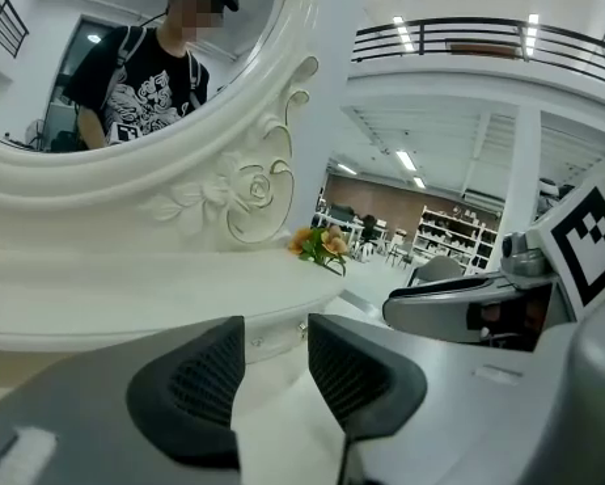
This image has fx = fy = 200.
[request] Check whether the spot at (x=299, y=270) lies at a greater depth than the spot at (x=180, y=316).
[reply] Yes.
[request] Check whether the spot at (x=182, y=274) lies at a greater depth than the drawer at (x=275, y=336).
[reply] No.
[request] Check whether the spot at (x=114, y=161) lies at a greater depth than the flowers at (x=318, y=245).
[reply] No.
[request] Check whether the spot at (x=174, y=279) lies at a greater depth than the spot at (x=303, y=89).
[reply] No.
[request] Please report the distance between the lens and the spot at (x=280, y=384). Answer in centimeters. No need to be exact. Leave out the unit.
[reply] 19
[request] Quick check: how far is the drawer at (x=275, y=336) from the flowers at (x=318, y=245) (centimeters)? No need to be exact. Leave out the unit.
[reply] 18
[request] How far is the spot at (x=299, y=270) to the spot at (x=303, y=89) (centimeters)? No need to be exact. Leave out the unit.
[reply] 27
